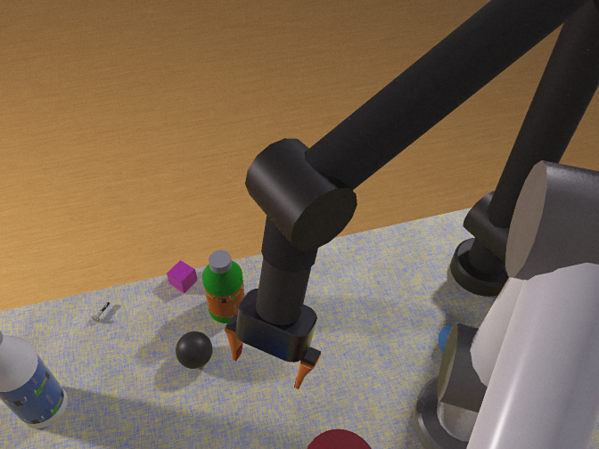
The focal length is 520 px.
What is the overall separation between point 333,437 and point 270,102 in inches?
74.96

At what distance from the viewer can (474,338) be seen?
53.4 cm

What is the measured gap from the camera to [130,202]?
188.6 centimetres

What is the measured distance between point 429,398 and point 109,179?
5.309ft

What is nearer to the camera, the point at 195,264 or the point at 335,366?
the point at 335,366

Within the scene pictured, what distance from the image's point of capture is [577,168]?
0.368 m

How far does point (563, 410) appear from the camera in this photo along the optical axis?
0.327 metres

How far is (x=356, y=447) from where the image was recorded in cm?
56.5

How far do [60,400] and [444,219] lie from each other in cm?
65.5

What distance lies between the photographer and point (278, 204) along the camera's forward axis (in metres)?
0.450

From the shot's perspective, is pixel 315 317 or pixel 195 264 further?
pixel 195 264

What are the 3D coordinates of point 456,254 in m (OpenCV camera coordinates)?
(0.243, 0.046, 0.822)

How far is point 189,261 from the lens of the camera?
5.632 feet

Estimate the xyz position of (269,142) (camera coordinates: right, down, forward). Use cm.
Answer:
(-12.2, -33.5, 212.5)

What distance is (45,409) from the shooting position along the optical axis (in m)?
0.637

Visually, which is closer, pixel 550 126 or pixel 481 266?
pixel 550 126

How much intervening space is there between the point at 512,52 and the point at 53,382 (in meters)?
0.625
